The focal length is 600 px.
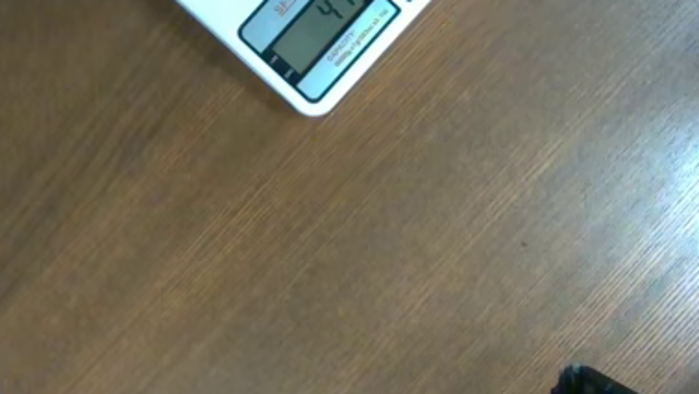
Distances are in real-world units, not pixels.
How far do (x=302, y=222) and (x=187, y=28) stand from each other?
12.4 cm

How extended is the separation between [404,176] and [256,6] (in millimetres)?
118

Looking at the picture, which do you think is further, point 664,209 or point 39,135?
point 664,209

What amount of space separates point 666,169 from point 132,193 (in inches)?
11.26

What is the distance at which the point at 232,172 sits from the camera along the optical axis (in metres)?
0.320

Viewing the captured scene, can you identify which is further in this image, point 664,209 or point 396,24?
point 664,209

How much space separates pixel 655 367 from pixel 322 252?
183 mm

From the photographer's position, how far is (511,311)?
32.9 centimetres

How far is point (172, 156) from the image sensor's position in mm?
318

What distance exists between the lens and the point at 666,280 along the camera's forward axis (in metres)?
0.336

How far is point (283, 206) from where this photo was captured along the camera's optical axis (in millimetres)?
322

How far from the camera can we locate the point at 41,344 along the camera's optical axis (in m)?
0.309

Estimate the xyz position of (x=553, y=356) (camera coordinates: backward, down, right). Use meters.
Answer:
(-0.330, 0.083, 0.106)

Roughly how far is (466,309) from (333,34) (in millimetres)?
160

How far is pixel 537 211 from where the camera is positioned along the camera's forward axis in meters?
0.332

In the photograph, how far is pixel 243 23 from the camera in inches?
11.92

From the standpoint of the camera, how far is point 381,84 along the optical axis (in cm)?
32.8

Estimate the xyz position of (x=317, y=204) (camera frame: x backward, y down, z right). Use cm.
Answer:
(-32.3, 0.4, -1.8)

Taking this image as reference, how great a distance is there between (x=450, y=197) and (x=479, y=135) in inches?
1.44

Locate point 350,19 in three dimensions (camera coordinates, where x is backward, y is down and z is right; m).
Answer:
(-0.311, -0.092, 0.000)
